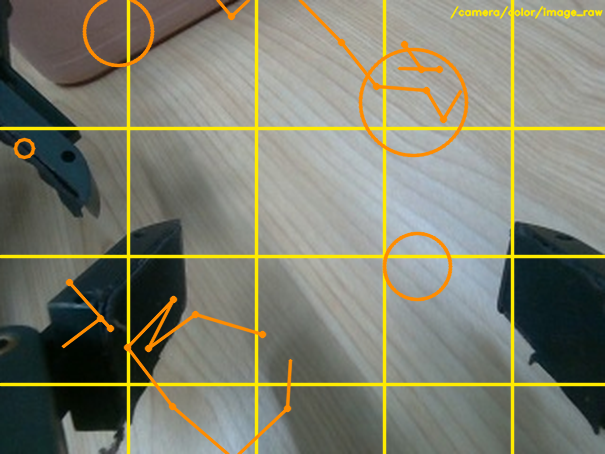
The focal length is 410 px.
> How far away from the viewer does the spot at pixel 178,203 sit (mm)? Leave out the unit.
166
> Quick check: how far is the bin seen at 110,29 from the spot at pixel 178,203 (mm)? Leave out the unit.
118
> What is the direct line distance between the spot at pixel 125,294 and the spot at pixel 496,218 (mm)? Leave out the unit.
114
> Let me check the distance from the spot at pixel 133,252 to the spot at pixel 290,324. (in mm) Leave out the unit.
69
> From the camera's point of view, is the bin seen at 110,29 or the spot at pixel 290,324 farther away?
bin seen at 110,29
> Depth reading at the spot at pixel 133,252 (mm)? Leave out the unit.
70
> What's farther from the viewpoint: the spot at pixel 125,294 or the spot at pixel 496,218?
spot at pixel 496,218
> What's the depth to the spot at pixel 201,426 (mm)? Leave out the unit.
118
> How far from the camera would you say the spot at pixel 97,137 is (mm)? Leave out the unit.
202
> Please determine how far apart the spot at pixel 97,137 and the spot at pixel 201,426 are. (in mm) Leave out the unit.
150
